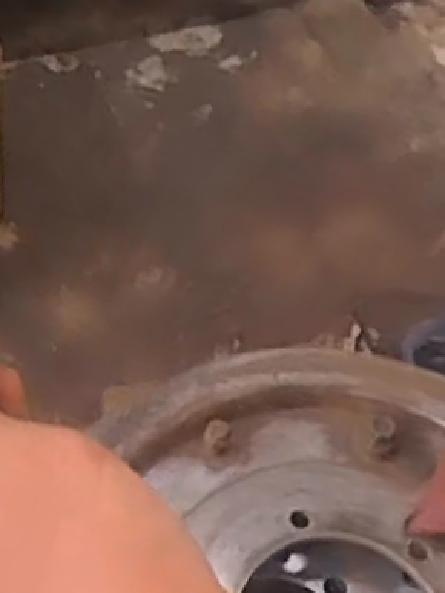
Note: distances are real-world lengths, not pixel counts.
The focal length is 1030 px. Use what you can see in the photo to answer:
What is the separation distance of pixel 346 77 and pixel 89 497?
3.423 ft

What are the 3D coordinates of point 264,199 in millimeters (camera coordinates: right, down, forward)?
(42, -96, 1022)

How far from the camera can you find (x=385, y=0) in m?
1.328

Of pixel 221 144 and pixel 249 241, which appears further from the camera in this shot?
pixel 221 144

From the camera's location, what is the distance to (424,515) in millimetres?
483

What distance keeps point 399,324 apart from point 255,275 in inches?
5.51

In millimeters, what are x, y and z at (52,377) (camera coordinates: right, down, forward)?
(-145, 69, 880)

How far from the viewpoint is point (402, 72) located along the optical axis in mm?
1212

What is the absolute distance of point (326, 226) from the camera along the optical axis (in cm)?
100.2

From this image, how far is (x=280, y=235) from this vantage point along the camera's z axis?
3.248ft

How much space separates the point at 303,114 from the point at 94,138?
0.757 ft

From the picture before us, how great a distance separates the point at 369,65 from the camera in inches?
47.31

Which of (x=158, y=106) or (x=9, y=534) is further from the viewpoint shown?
(x=158, y=106)

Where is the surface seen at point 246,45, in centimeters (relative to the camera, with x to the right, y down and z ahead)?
(2.8, -29.8, 122.0)

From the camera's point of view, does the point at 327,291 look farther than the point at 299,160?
No

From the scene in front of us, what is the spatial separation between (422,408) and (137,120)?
670 mm

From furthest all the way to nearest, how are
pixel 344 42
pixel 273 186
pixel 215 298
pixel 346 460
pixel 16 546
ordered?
pixel 344 42, pixel 273 186, pixel 215 298, pixel 346 460, pixel 16 546

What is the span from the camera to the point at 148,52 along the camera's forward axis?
1.199 m

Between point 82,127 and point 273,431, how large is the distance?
658 millimetres

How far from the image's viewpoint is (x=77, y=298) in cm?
94.7

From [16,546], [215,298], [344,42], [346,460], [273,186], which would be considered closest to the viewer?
[16,546]

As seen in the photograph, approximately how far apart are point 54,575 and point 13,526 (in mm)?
13

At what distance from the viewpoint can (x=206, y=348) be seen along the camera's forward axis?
3.006 feet
